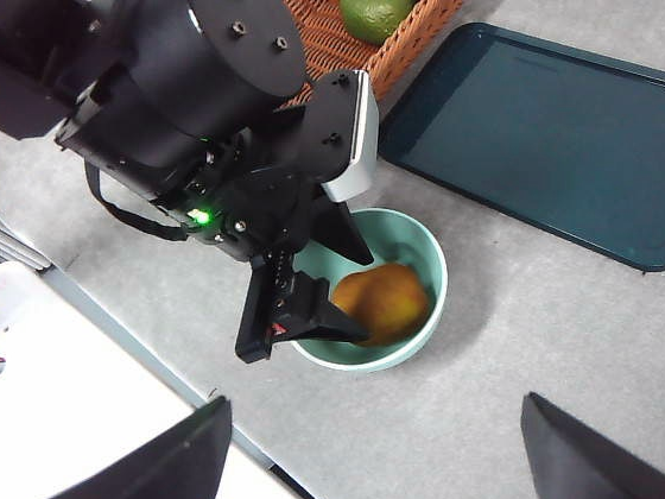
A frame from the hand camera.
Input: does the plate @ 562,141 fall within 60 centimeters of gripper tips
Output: Yes.
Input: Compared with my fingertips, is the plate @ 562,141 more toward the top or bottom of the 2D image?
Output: Top.
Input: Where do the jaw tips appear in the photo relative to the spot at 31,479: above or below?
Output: Above.
